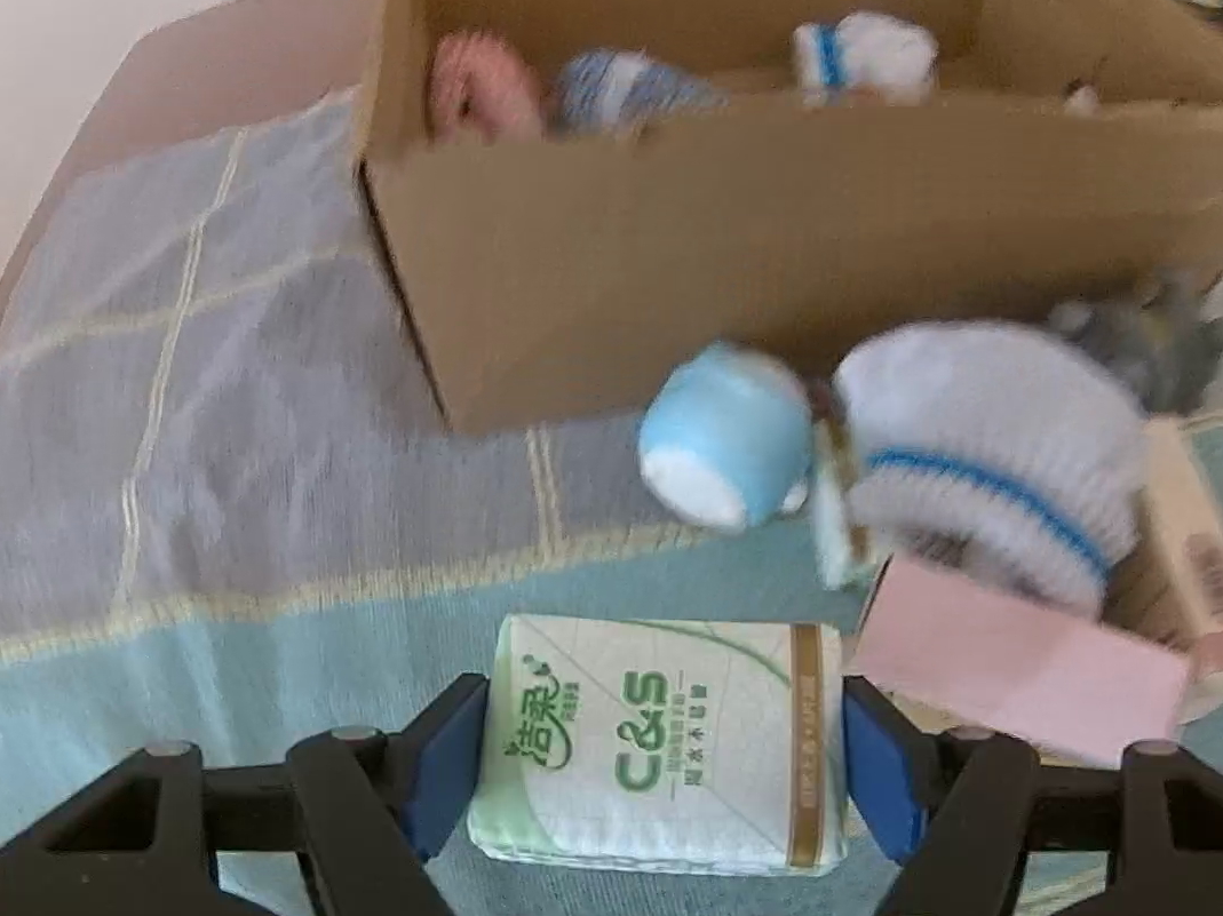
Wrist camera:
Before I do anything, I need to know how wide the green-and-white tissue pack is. 5.6 centimetres.
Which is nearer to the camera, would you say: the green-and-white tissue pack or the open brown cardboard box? The green-and-white tissue pack.
